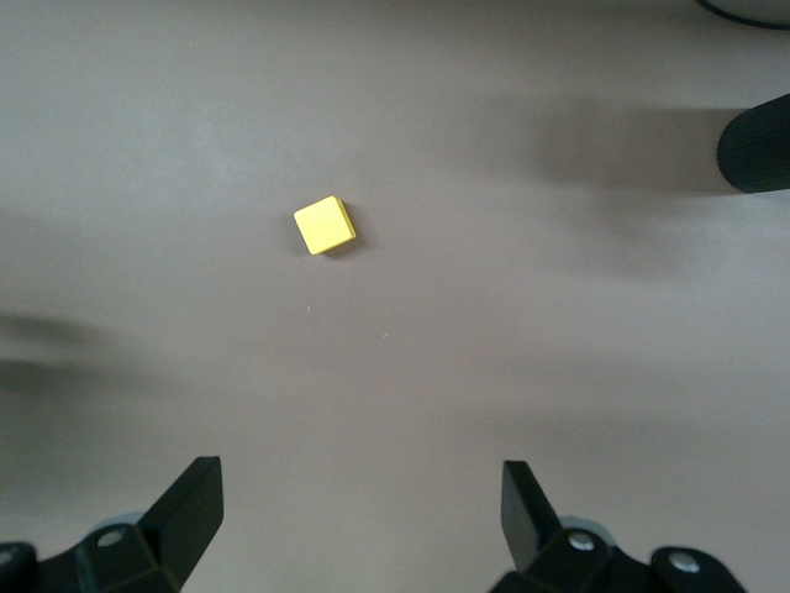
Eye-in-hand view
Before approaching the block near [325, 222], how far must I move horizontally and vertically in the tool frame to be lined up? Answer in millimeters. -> It's 64 mm left and 99 mm up.
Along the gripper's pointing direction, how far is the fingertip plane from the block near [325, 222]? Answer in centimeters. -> 36.5 cm in the pointing direction.
